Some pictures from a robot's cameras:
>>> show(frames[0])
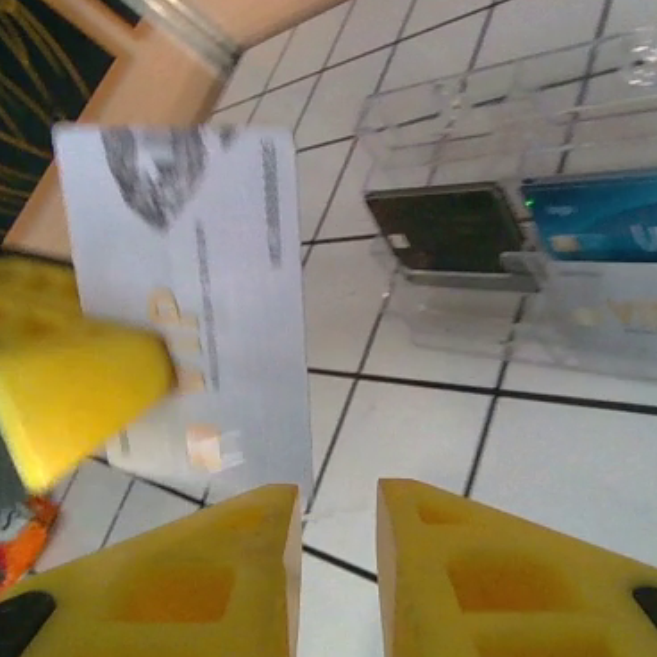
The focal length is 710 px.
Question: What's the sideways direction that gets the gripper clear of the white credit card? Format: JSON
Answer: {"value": "right"}

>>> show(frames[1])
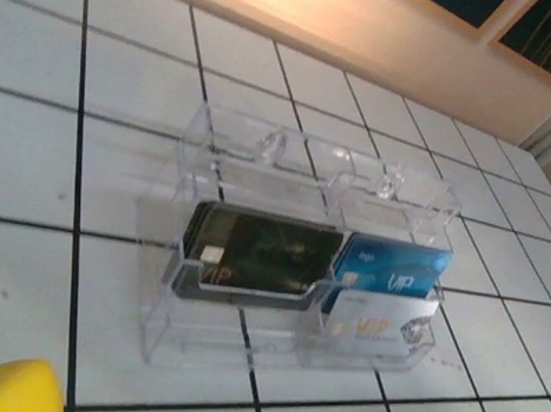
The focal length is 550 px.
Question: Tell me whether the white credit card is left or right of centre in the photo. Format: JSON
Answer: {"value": "right"}

